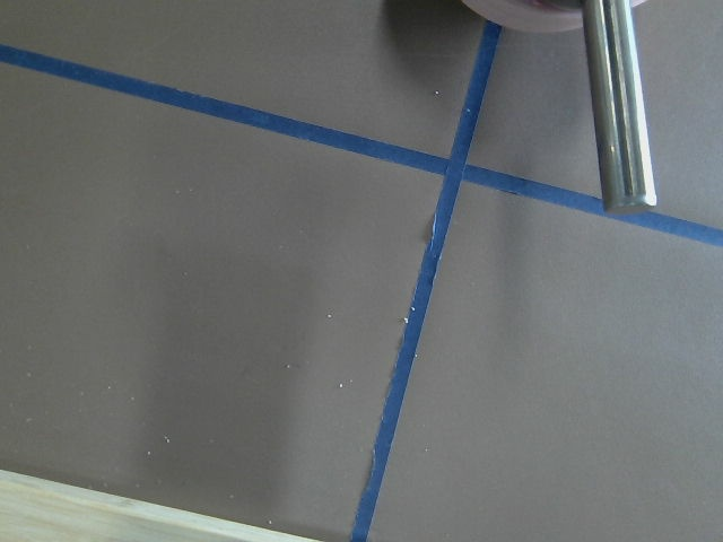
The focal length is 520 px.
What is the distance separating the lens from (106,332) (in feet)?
1.040

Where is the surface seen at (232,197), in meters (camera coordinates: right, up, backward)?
(-0.079, 0.044, -0.315)

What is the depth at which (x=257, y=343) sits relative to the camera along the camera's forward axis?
1.045ft

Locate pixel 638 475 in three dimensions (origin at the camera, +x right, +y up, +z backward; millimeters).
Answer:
(172, -129, -324)

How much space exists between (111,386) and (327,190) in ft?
0.584

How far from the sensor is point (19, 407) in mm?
318

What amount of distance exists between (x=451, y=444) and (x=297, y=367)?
0.106 meters

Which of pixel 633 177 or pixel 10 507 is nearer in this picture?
pixel 633 177

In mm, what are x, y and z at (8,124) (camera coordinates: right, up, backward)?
(-212, 87, -311)

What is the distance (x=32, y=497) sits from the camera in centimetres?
30.5

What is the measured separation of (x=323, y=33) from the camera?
31.2cm

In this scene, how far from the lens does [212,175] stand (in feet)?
1.030

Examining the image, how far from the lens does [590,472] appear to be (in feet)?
1.063

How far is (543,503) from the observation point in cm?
32.4

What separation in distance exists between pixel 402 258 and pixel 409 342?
52 millimetres

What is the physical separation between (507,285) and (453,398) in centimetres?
7.7

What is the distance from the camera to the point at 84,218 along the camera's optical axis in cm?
31.4

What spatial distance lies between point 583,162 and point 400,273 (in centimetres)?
13.0

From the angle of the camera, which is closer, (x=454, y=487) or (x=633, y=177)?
(x=633, y=177)

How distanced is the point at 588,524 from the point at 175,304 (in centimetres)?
28.9
